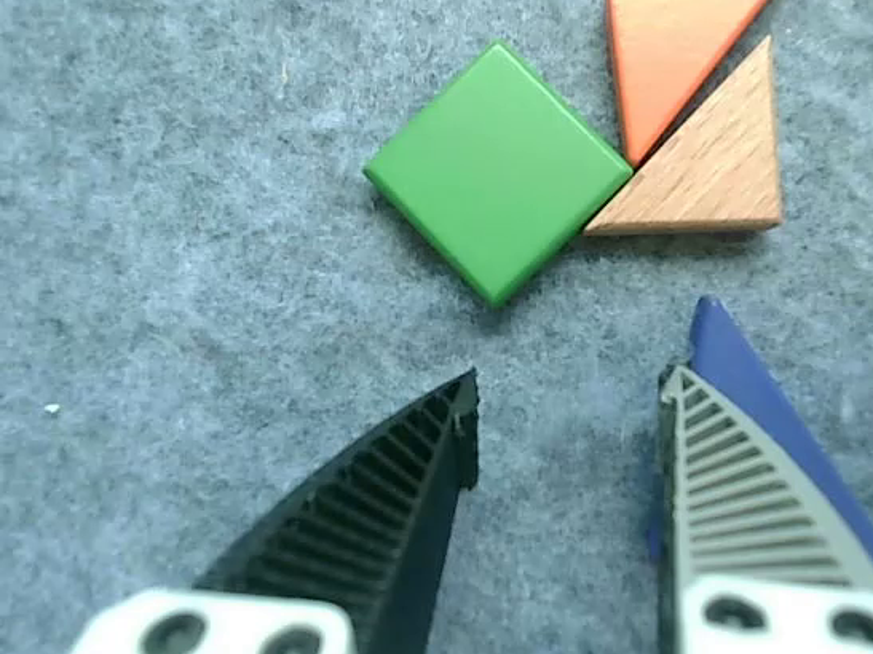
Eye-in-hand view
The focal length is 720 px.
Q1. With pixel columns counted from the left edge, is the centre column minus the dark blue triangle at (725, 359)'s column negative or positive?
A1. Negative

Q2. Sweeping your eyes across the image from left to right, which do you reach first, the dark blue triangle at (725, 359) or the green square at (495, 171)?
A2. The green square

Q3. If the tan triangle at (711, 179) drifted to the left in the image and the green square at (495, 171) didn't move, would the two get closer horizontally?
A3. Yes

Q4. Splitting the image down the middle and listing items per half, on which half's list, left or right, does the tan triangle at (711, 179) not appear?
A4. Left

